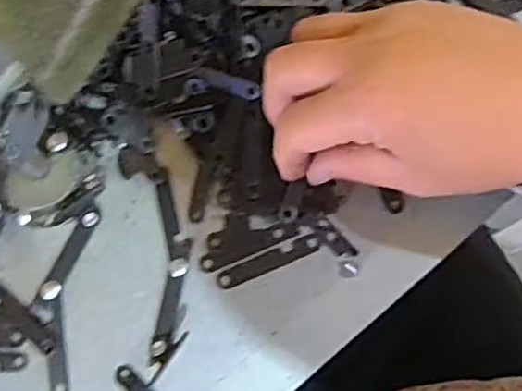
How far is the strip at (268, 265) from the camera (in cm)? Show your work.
Edge pixels: (217, 283), (317, 241)
Real span: about 5.1 cm
Span in pixels = sqrt((317 - 217)^2 + (283 - 241)^2) = 108 px
Focal length: about 660 px
Depth = focal length * real span / span in pixels = 660 * 5.1 / 108 = 31.2 cm
